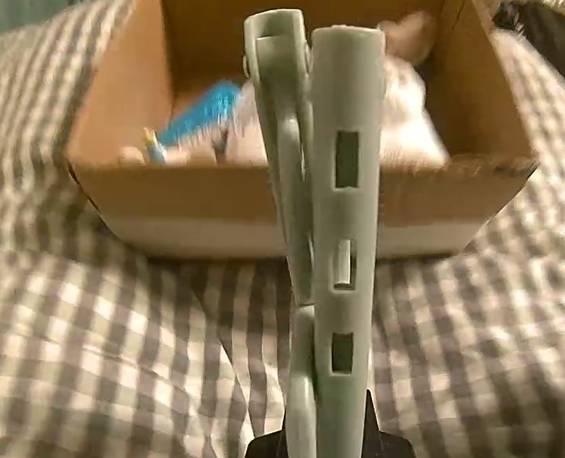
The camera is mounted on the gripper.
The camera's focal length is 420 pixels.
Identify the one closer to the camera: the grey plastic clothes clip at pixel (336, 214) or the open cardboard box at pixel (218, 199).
the grey plastic clothes clip
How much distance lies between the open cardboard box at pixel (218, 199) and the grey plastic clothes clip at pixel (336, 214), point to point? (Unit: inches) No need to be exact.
5 in
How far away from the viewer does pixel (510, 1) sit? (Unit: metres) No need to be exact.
0.98 m
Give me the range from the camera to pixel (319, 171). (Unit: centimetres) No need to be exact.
7 cm
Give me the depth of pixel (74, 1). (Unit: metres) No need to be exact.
1.72 m
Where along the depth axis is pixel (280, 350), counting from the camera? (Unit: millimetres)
230 mm
